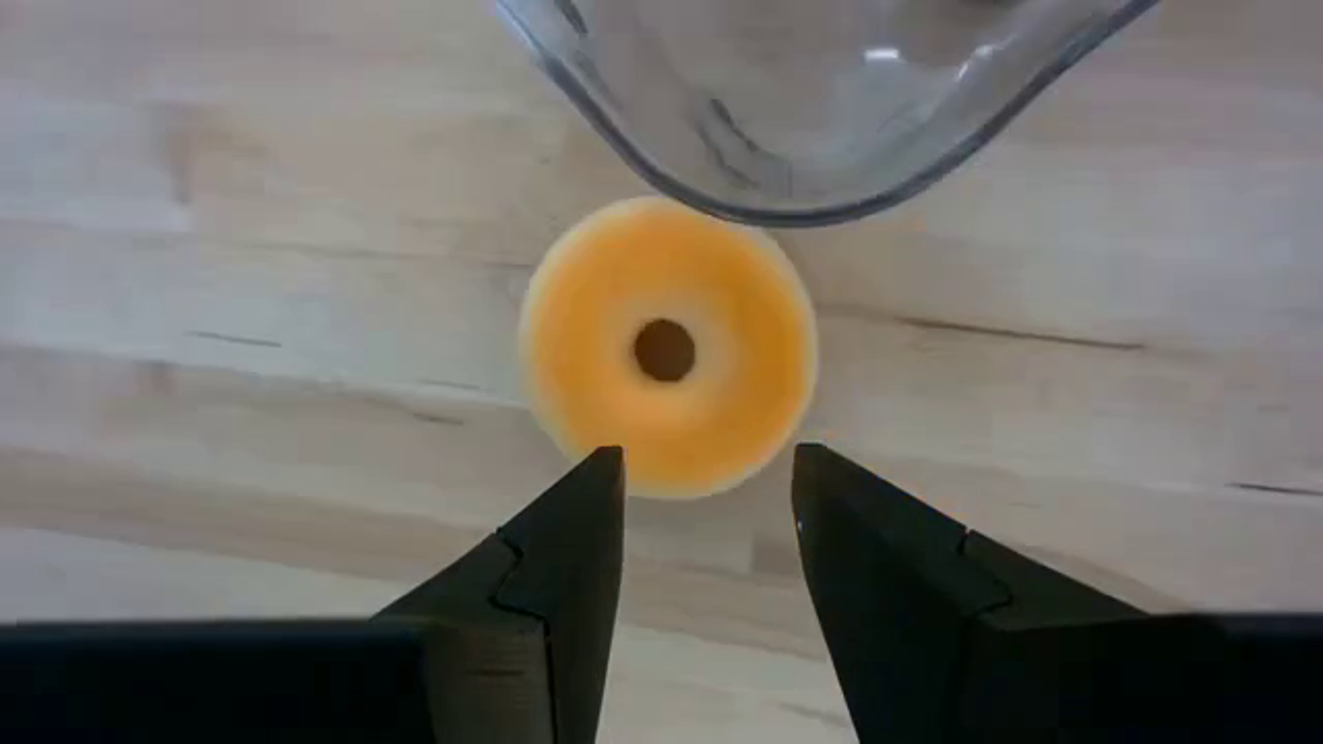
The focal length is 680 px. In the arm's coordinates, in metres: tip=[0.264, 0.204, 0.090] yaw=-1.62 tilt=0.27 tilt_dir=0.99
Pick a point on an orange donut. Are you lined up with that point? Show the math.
Orange donut: pixel (668, 333)
Spot straight below the gripper: (762, 385)
Gap right in the image ≈ -0.026 m
Gap up in the image ≈ 0.012 m
Image right, in the arm's axes = (cos(yaw), sin(yaw)) = (cos(-1.62), sin(-1.62)) = (-0.049, -0.999)
Image up, in the arm's axes = (-sin(yaw), cos(yaw)) = (0.999, -0.049)
Move = gap right × image right + gap up × image up = -0.026 × (-0.049, -0.999) + 0.012 × (0.999, -0.049) = (0.013, 0.025) m
Goal = tip + move = (0.264, 0.204) + (0.013, 0.025) = (0.277, 0.229) m
Length of the move = √(0.013² + 0.025²) = 0.028 m
Lined up (within 0.02 m)? 0.028 ≥ 0.02, so no
